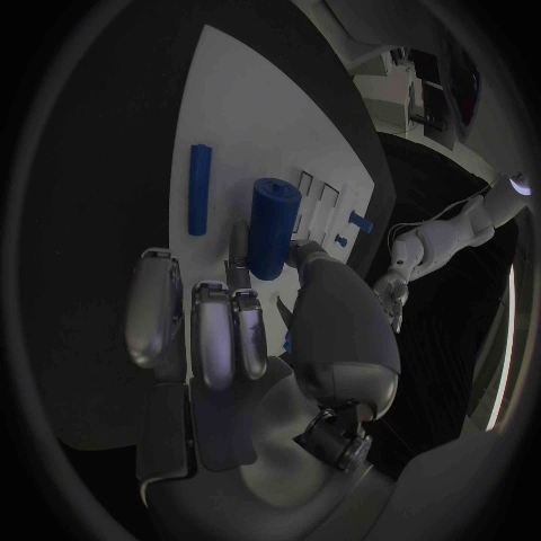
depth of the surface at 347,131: 16.3 cm
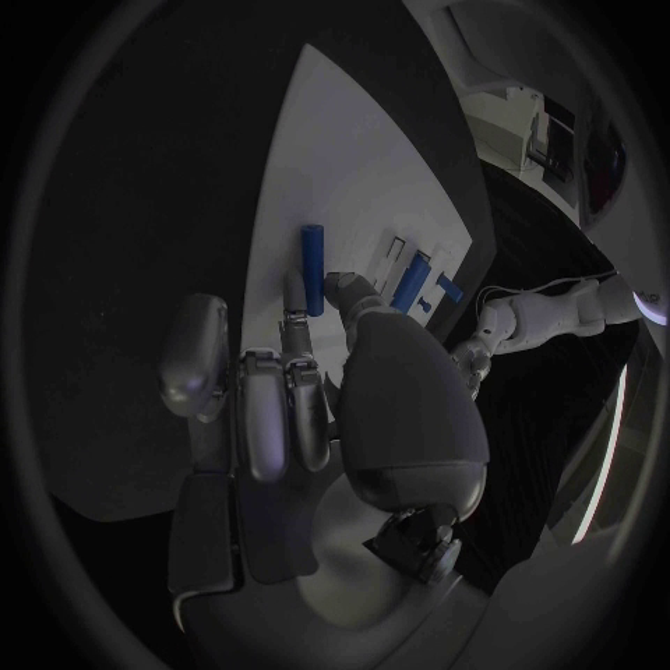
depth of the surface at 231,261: 10.4 cm
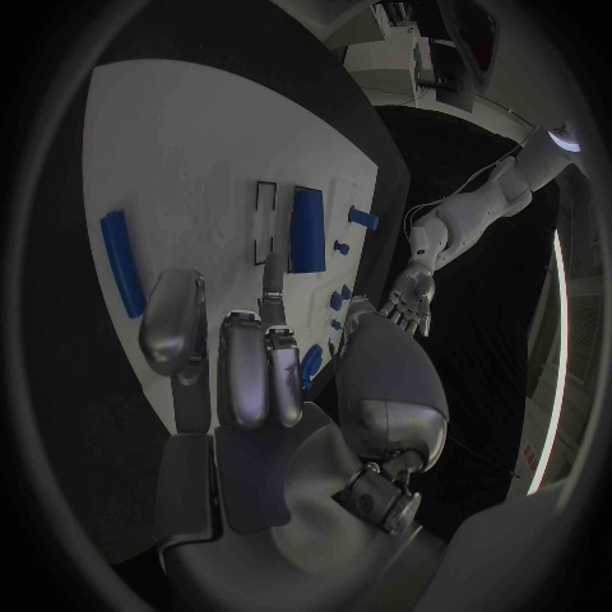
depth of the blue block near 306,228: 14.4 cm
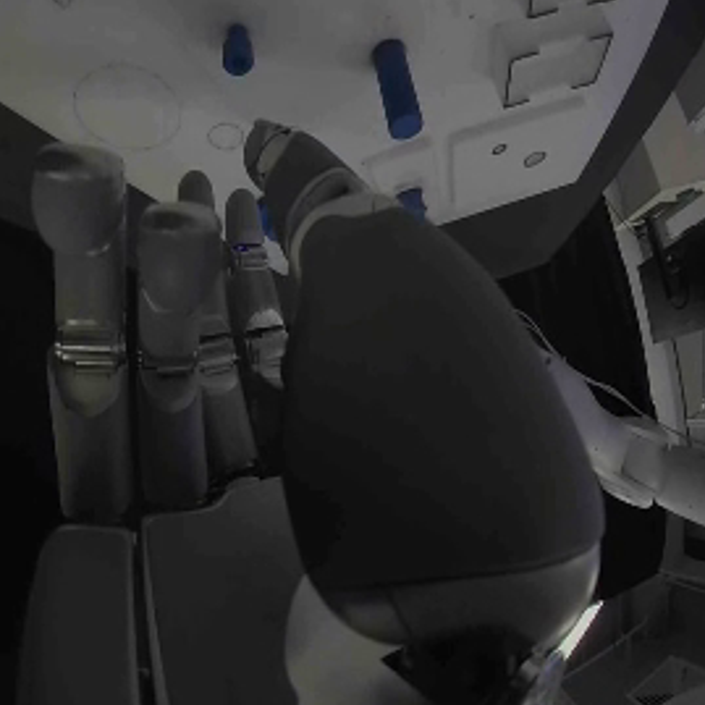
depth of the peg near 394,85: 13.2 cm
